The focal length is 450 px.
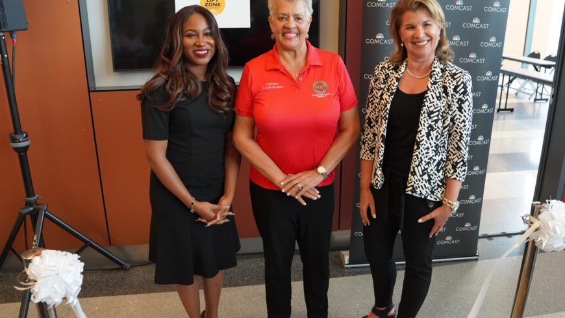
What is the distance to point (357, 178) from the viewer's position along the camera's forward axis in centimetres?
297

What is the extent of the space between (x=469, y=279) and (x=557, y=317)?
21.3 inches

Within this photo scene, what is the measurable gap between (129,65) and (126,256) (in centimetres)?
138

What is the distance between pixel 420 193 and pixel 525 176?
11.7ft

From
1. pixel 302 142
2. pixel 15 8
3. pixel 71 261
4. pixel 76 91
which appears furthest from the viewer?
pixel 76 91

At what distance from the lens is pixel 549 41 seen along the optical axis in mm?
10145

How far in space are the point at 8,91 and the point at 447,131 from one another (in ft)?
7.81

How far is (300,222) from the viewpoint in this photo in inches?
86.1

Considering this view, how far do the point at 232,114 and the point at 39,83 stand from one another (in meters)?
1.56

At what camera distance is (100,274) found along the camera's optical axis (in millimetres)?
3201

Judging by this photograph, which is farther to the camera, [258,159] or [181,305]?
[181,305]

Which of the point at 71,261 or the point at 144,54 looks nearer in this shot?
the point at 71,261

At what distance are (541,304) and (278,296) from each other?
1682mm

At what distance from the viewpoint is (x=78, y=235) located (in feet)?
9.95

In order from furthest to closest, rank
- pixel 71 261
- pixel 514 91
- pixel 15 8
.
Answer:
pixel 514 91, pixel 15 8, pixel 71 261

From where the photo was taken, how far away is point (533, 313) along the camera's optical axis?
2662mm

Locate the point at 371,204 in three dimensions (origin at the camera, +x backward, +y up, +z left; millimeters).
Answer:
(-2226, -223, -437)

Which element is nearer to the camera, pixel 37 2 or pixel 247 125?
pixel 247 125

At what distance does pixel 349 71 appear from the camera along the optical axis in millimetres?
3050

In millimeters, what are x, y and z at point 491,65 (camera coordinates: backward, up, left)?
(-2809, 589, -1316)

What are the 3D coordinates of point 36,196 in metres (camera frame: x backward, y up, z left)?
(-2.87, -0.23, 1.52)

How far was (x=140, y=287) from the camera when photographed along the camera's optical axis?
9.97ft

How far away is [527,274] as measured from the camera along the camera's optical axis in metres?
1.59
